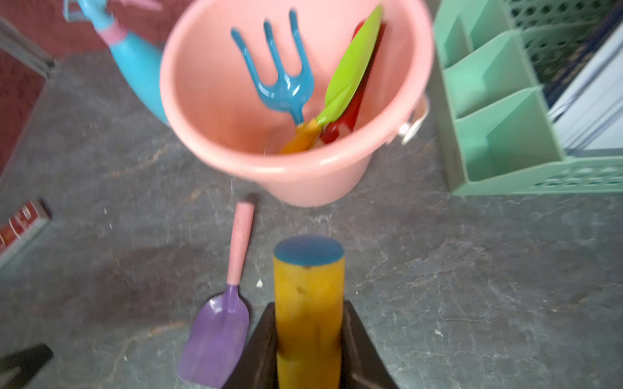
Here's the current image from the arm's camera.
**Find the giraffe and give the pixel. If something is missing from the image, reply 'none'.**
none

